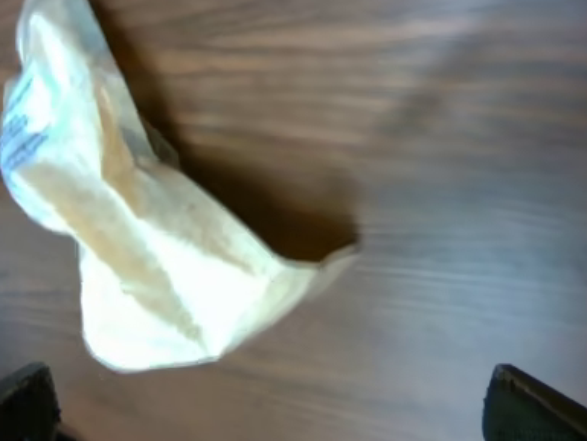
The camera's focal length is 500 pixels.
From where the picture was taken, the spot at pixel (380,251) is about 199 mm away.
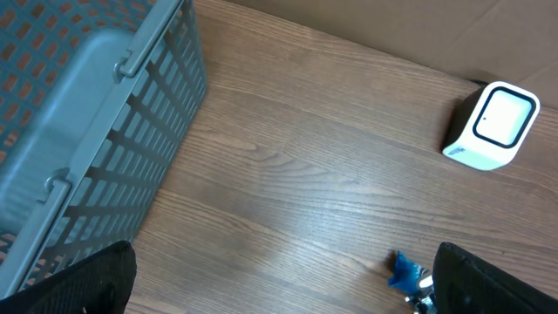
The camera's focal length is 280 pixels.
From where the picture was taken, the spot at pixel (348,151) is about 495 mm away.
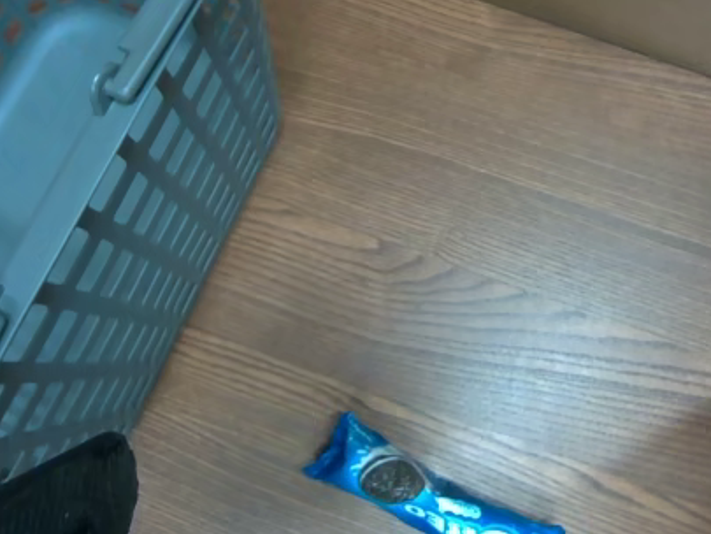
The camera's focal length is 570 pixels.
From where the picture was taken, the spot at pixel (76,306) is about 283 mm away.
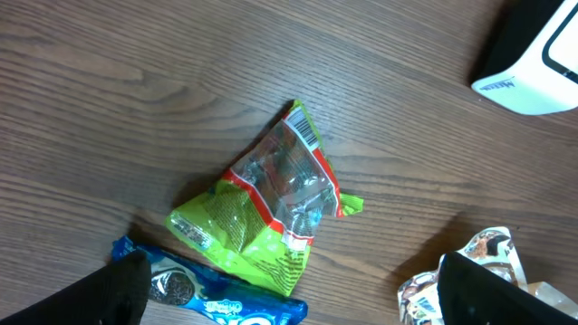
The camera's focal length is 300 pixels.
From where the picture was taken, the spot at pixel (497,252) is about 298 mm away.
